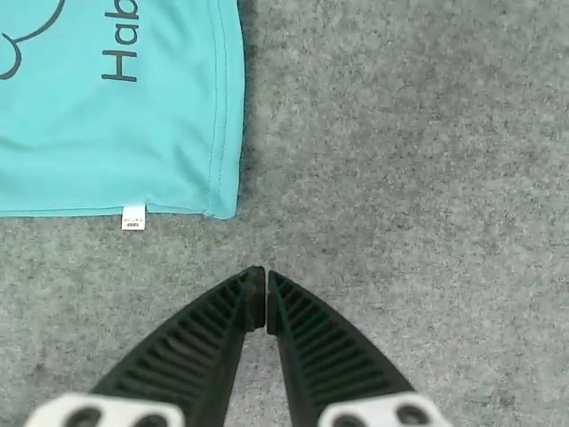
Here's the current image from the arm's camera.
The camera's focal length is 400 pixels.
Which is closest to the camera between the surface at (164, 140) and the surface at (314, 320)? the surface at (314, 320)
Guess how far the surface at (556, 213) is from the lens. I need it in cm. Write numbers in words. thirty centimetres
Check: the small white tag @ (134, 217) nearer than 20 centimetres to camera? nope
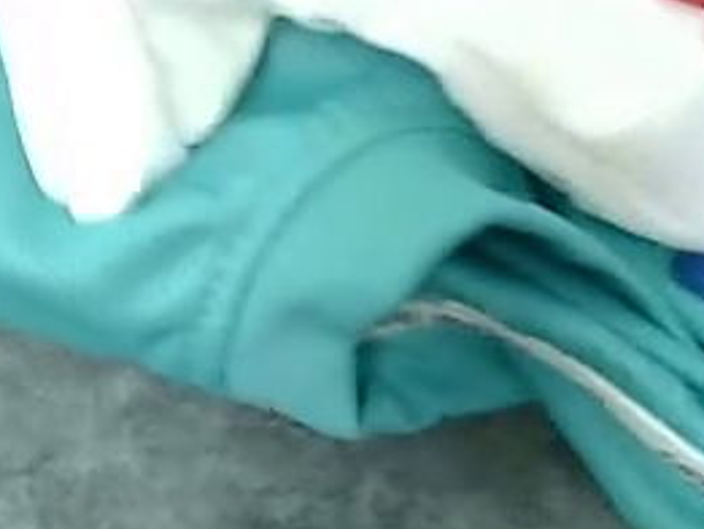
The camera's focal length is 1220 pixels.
Guess how far the teal shirt @ (128, 219) is from the lens. I need it in cm. Write numbers in words. fourteen centimetres
Check: the surface at (594, 222) nearer than 40 centimetres to camera? yep
